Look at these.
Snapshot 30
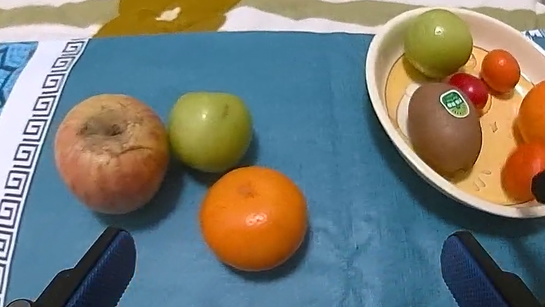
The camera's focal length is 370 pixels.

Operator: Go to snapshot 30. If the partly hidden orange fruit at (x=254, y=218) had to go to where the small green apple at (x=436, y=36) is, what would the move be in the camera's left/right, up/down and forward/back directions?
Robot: 12.9cm right; 11.3cm up; 8.0cm forward.
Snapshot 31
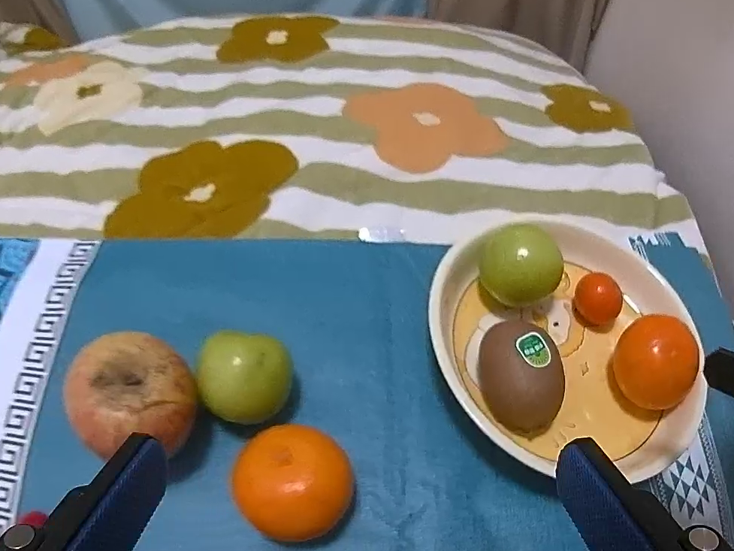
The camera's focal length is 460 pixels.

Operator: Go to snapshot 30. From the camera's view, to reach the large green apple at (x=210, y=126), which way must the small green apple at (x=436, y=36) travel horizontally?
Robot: Left.
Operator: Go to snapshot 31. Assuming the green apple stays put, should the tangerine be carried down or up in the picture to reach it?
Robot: Up.
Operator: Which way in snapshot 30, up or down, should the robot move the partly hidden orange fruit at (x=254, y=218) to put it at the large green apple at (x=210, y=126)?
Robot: Up.
